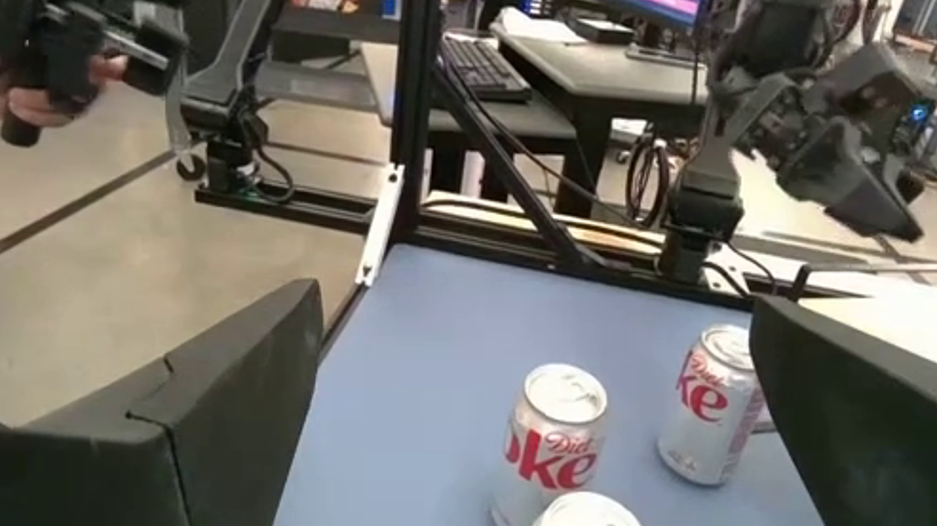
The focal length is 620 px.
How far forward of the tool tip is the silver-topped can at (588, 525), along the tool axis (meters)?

I'd say 0.141 meters.

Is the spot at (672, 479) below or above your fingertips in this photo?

In the photo, the spot at (672, 479) is below the fingertips.

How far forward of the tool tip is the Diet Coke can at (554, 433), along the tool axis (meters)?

I'd say 0.215 meters.

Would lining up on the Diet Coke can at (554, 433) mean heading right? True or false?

True.

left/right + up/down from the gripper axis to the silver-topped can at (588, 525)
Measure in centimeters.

Move the gripper 3.8 centimeters to the right and 20.0 centimeters down.

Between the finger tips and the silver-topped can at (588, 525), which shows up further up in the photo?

The finger tips are further up in the photo.

